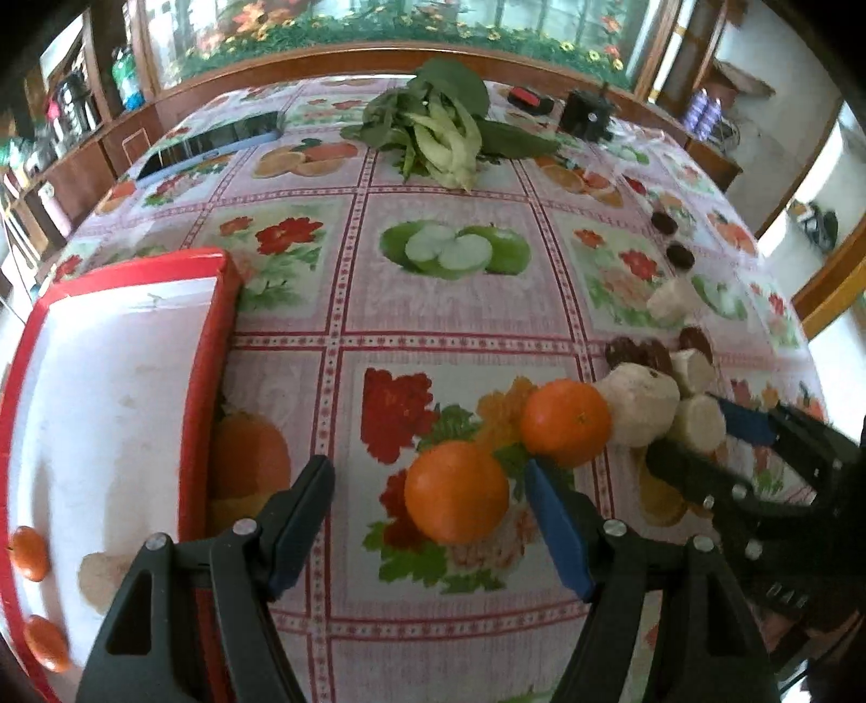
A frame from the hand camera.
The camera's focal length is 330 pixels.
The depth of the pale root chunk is 4 inches.
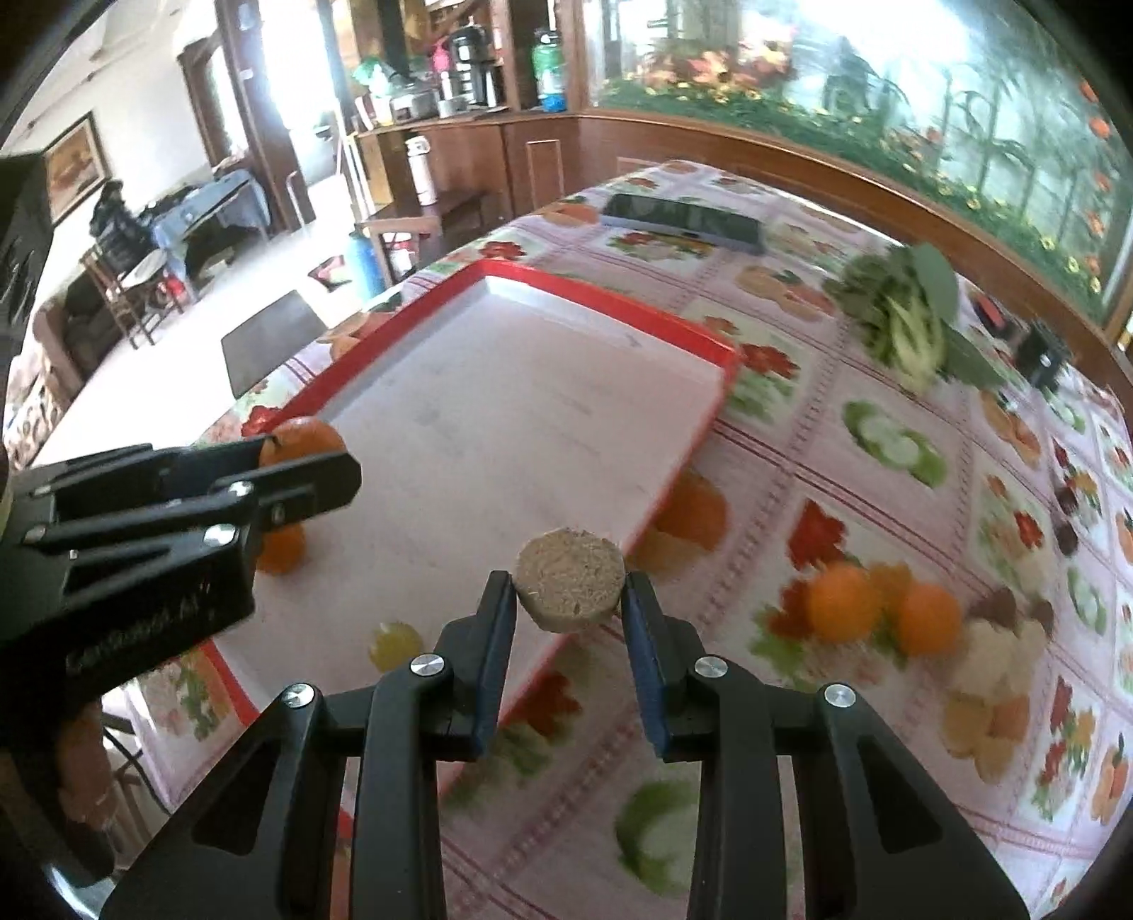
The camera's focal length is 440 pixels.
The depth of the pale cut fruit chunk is 4 inches.
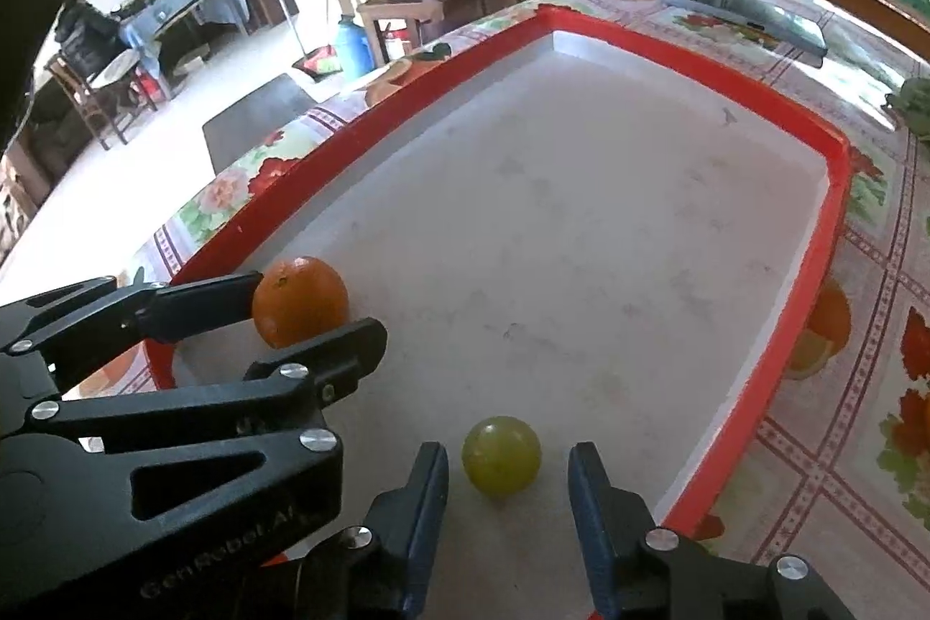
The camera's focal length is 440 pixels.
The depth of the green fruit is 5 inches.
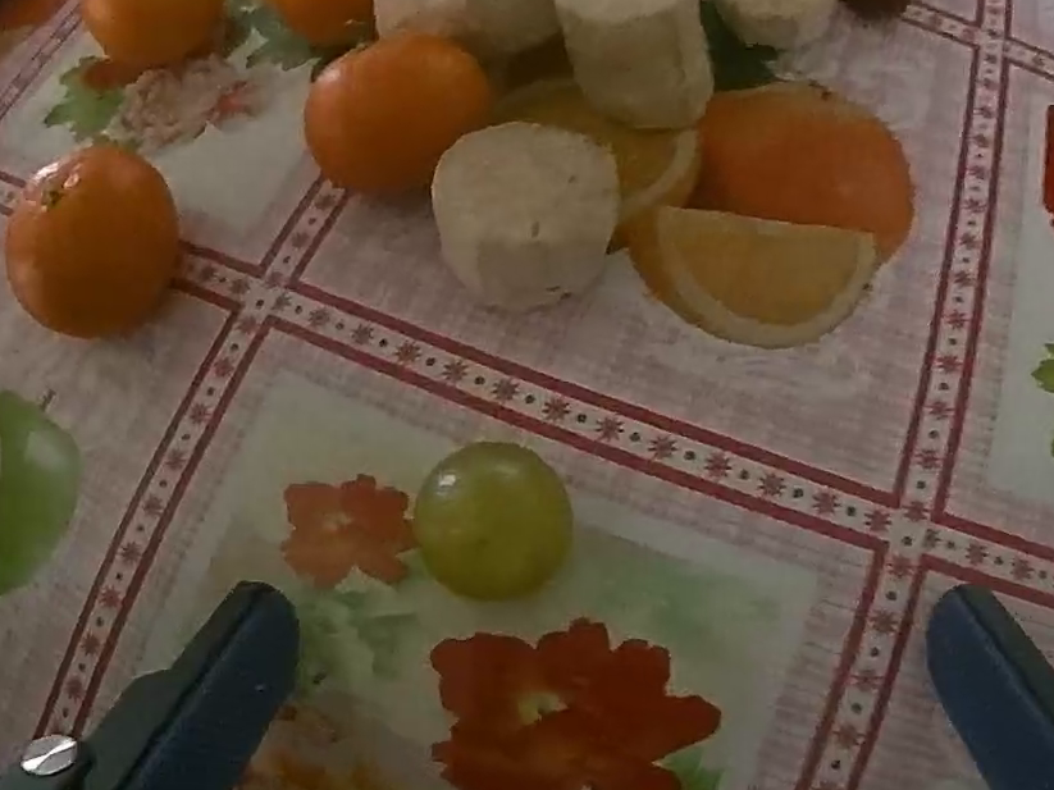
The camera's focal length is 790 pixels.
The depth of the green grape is 4 inches.
